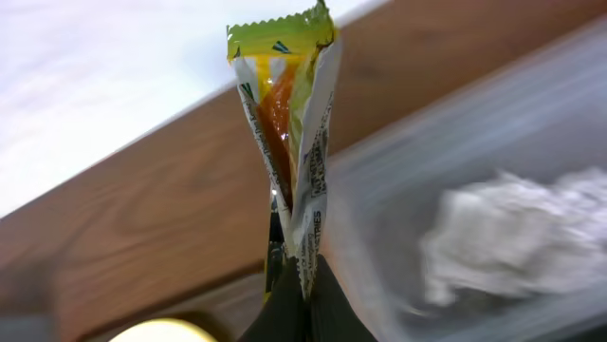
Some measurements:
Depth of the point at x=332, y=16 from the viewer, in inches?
14.9
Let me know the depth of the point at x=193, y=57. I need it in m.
0.343
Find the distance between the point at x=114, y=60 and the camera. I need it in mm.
309
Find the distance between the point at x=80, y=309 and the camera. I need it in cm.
33.8
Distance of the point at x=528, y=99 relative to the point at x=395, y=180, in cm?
14.3
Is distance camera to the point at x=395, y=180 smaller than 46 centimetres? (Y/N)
Y
